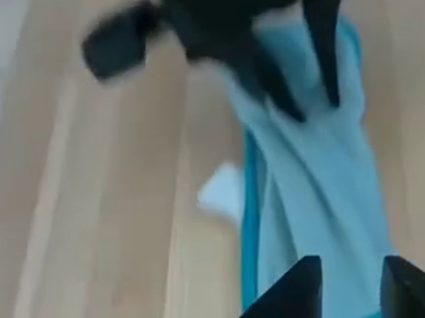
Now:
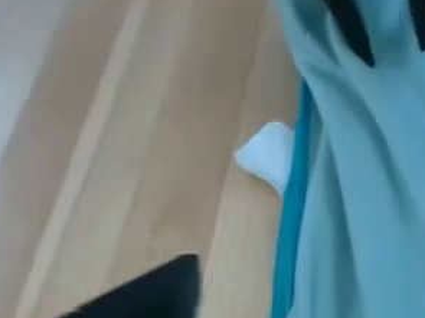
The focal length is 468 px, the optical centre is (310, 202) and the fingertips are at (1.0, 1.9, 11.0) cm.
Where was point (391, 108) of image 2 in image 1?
[319, 153]
